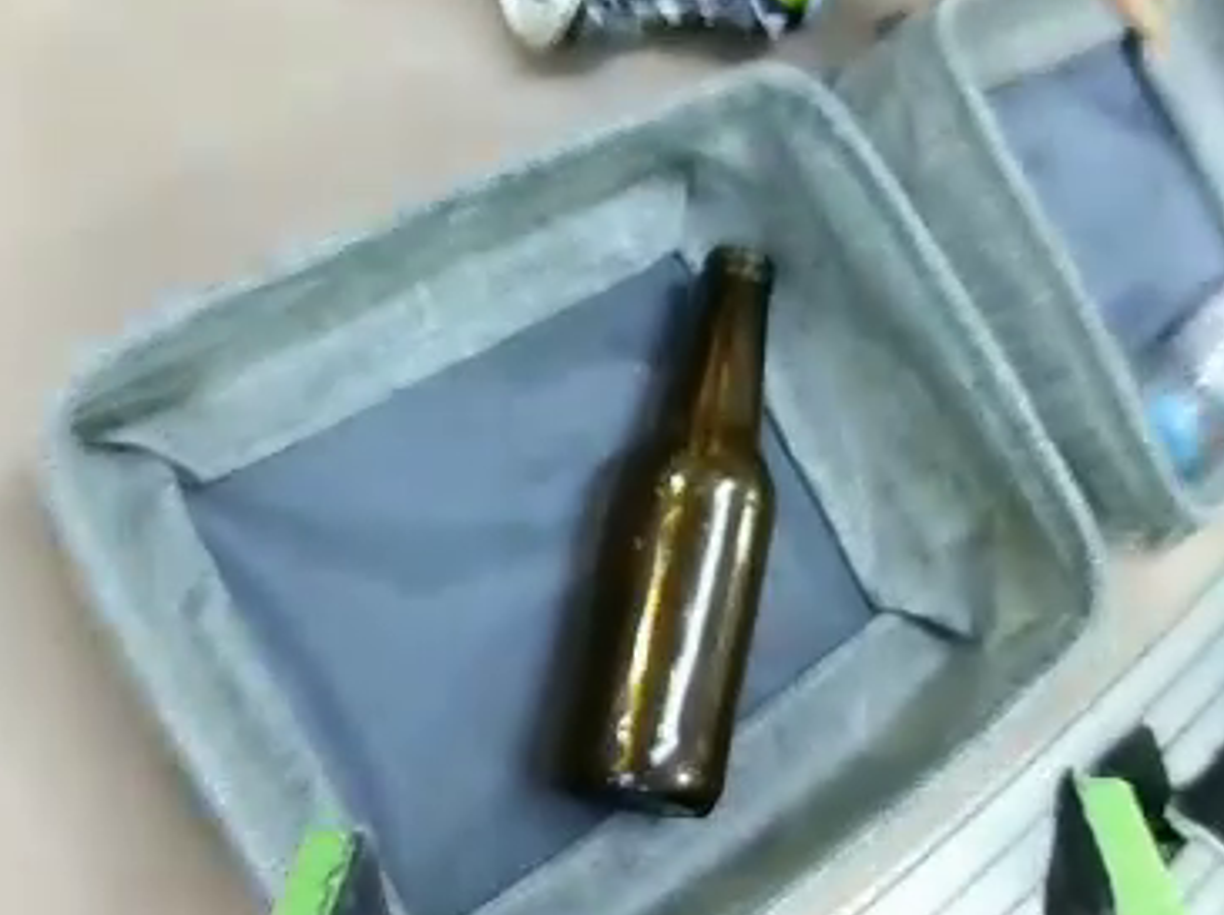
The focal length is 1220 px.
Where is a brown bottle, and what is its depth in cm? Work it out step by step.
Location: (682, 564)
Endpoints: (616, 515), (764, 544)
Apparent size = √((764 - 616)² + (544 - 515)²) = 151 px
Actual size ≈ 4.8 cm
Distance from the camera = focal length · actual size / apparent size = 1220 · 4.8 / 151 = 38.8 cm
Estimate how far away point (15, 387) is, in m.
0.368
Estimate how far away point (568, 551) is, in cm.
40.6
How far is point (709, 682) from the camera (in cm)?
35.8
